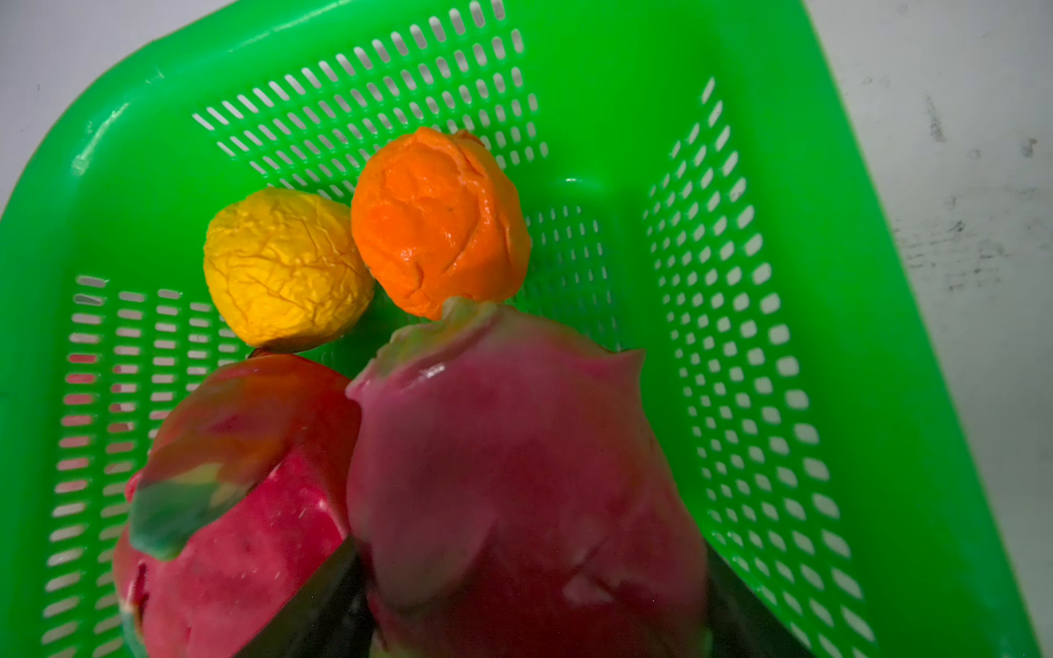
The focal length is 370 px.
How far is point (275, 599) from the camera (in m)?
0.10
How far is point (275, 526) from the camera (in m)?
0.11
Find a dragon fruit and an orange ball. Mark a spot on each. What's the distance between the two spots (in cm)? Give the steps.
Dragon fruit: at (477, 558), depth ≈ 6.7 cm
Orange ball: at (440, 234), depth ≈ 12.9 cm
Offset in the image plane ≈ 7.2 cm
Depth offset = 12.9 − 6.7 = 6.2 cm
Distance = √(offset in the image plane² + depth offset²) = √(7.2² + 6.2²) = 9.5 cm
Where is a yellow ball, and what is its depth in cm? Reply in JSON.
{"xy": [287, 275], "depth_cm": 14.7}
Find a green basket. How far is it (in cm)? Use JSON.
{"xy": [660, 122], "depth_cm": 12.8}
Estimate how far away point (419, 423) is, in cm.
7.5
